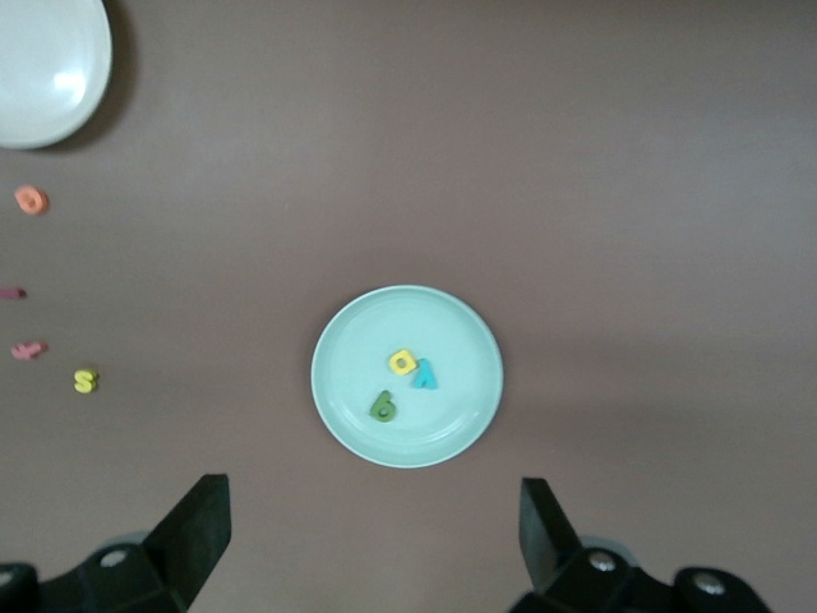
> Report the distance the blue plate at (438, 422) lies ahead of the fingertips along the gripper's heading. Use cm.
36.7
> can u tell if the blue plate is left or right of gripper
right
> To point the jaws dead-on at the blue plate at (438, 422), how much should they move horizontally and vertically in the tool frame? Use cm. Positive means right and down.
4.4, 10.8
